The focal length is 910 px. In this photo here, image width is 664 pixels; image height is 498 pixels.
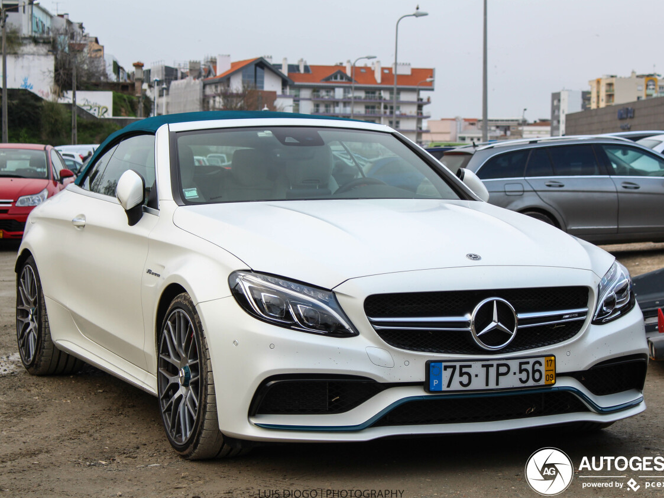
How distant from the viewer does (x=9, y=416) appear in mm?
4682

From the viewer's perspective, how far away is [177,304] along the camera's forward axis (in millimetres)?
3771

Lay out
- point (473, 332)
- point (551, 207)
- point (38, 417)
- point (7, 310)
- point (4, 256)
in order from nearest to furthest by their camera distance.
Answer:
point (473, 332)
point (38, 417)
point (7, 310)
point (551, 207)
point (4, 256)

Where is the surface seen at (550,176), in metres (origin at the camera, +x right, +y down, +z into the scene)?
(2.80, -0.93, 11.71)

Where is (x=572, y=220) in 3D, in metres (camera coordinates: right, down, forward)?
(3.04, -0.36, 11.54)

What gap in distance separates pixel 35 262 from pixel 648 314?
3.84 m

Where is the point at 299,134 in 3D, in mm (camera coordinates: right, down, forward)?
(-177, -622, 4972)

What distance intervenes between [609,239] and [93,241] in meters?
8.42

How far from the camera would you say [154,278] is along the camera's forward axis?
159 inches

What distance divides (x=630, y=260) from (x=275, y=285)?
981cm

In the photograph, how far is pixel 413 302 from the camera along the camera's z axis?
11.1ft

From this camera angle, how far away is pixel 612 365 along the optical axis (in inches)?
146

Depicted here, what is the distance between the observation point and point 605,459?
3.79 meters

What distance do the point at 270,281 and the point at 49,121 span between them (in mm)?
71482

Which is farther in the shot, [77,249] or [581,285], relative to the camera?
[77,249]

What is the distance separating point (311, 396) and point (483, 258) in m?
0.86

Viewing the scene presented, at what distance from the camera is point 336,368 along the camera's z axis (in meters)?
3.30

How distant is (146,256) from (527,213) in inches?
318

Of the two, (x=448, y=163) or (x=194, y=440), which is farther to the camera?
(x=448, y=163)

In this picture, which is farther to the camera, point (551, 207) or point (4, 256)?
point (4, 256)

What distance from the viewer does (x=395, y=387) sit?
3.35m

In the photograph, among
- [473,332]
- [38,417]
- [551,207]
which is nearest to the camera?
[473,332]

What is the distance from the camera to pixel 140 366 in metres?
4.31
